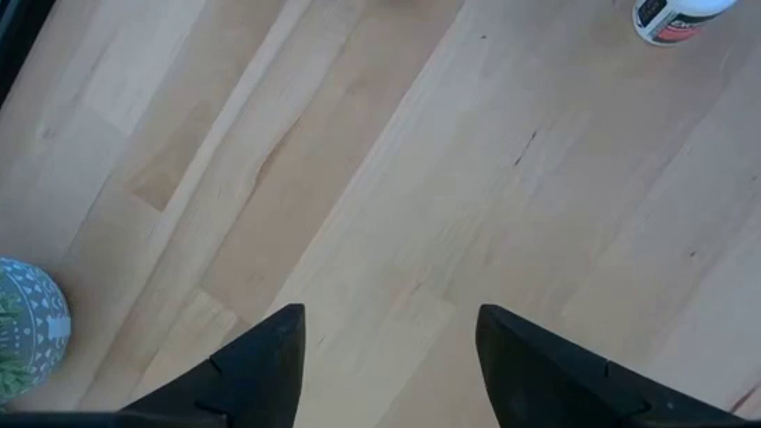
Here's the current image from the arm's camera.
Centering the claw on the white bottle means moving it one hundred thirty-nine millimetres to the right and eighty-seven millimetres up.
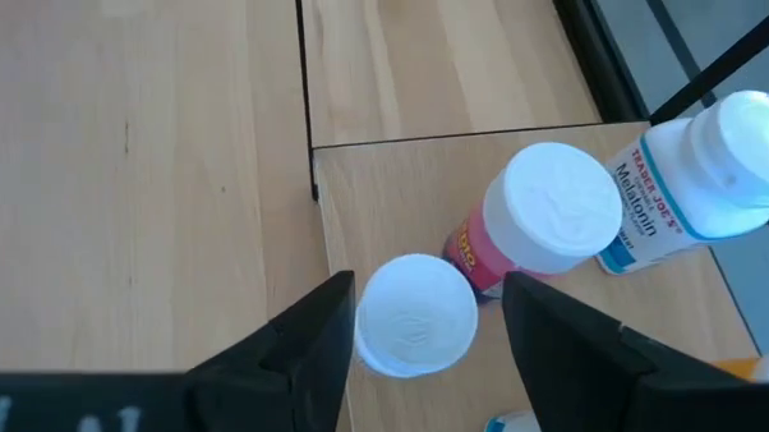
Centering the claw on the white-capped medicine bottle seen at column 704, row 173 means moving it ninety-nine millimetres to the right and twenty-four millimetres up.
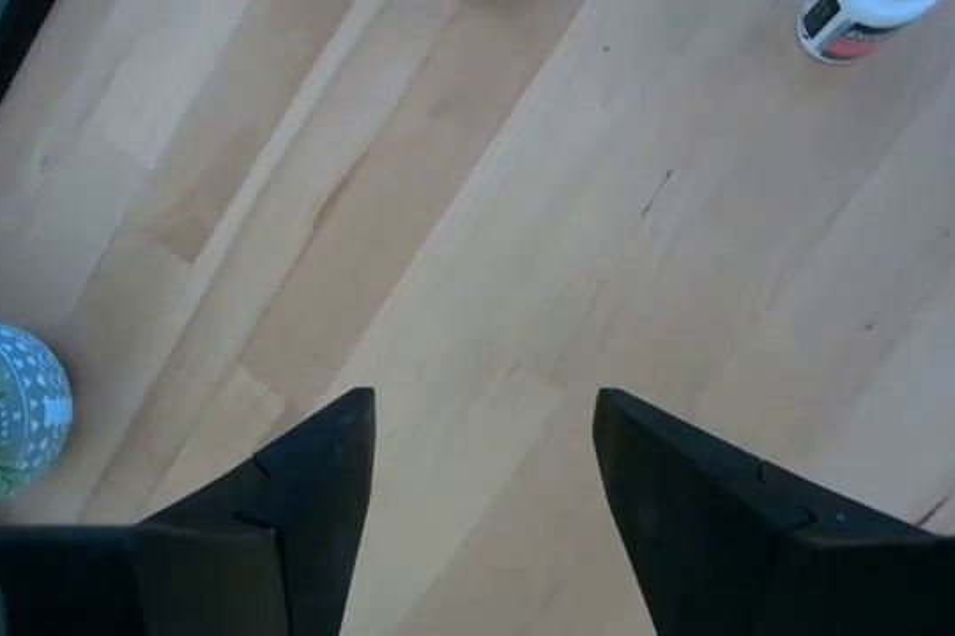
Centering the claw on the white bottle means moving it one hundred forty millimetres to the right and eighty-six millimetres up.
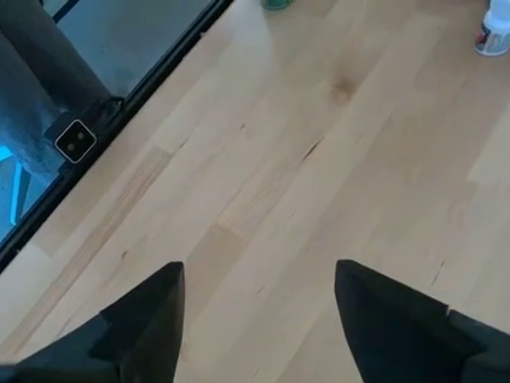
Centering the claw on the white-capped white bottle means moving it two hundred sixty millimetres to the right and one hundred three millimetres up.
